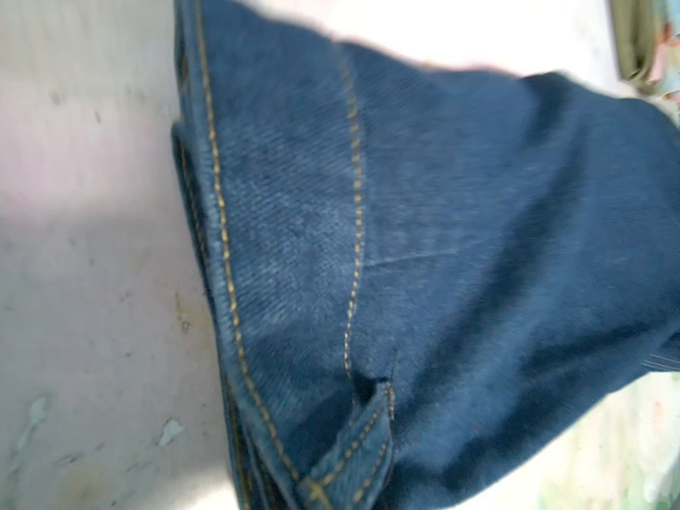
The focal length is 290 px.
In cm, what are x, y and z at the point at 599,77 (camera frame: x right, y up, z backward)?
(26.2, 16.6, -30.6)

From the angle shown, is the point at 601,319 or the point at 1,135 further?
the point at 601,319

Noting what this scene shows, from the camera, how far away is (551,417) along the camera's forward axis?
176 mm

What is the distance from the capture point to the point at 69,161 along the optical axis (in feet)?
0.297

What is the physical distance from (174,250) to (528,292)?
0.157m

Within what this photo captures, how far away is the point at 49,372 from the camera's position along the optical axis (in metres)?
0.082

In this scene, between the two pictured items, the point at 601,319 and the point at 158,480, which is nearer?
the point at 158,480

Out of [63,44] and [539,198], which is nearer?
[63,44]

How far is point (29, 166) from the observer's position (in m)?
0.086

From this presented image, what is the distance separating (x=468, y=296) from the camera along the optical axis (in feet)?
0.416

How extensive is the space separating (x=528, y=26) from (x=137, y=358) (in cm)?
32.7

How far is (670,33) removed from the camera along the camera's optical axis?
0.310 metres

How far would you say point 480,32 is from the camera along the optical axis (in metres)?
0.204

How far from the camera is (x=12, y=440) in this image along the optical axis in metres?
0.077

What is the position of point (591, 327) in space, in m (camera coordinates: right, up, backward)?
(0.172, -0.046, -0.196)

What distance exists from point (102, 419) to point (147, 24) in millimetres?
126

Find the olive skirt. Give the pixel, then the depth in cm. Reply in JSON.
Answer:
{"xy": [632, 39], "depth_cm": 31.7}
